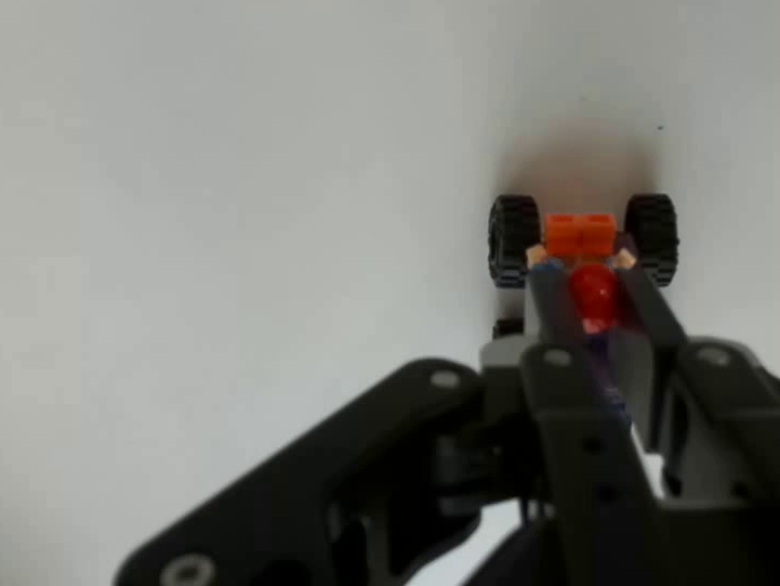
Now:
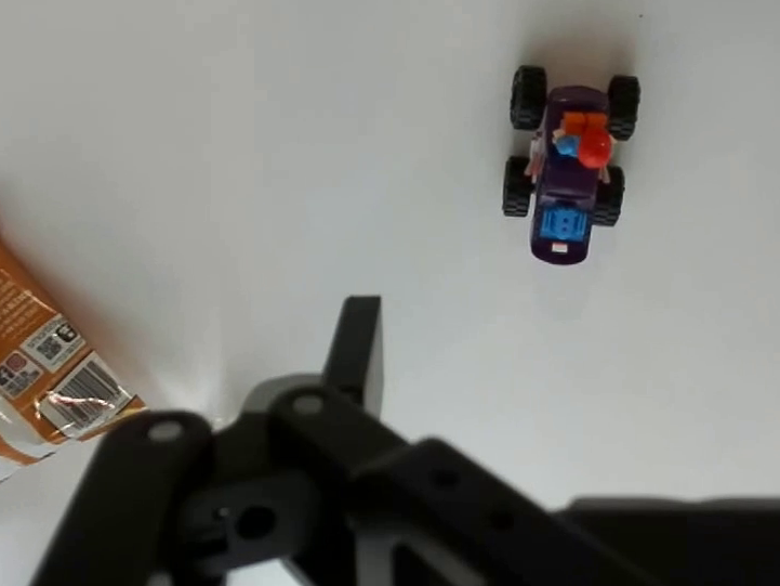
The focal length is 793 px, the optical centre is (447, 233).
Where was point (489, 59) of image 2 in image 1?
[455, 196]
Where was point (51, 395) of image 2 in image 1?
out of view
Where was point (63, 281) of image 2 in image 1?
out of view
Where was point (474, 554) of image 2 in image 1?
on the gripper
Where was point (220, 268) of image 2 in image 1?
[121, 511]
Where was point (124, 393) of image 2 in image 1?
out of view
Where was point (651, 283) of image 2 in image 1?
hidden
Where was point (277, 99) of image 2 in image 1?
[159, 287]
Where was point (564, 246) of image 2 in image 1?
hidden
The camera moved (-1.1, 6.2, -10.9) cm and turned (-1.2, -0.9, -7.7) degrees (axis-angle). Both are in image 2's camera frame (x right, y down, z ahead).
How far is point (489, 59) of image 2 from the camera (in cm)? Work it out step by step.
Match in image 1: (455, 196)
Lens distortion: small
Without the rotation = (455, 196) rotated by (1.2, 0.9, 7.7) degrees = (473, 182)
Parallax in y = 182 - 59 = 123 px
Pixels from centre = 182 - 233 = -51 px
Depth = (focal length * move down - pixels from centre * move ahead) / parallax = (793 * 6.2 - (-51) * (-10.9)) / 123 = (4916.6 - 555.9) / 123 = 4360.7 / 123 = 35.5 cm
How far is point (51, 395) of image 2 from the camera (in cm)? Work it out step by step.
Match in image 1: out of view, so can't triangulate
Depth ≈ 39.9 cm
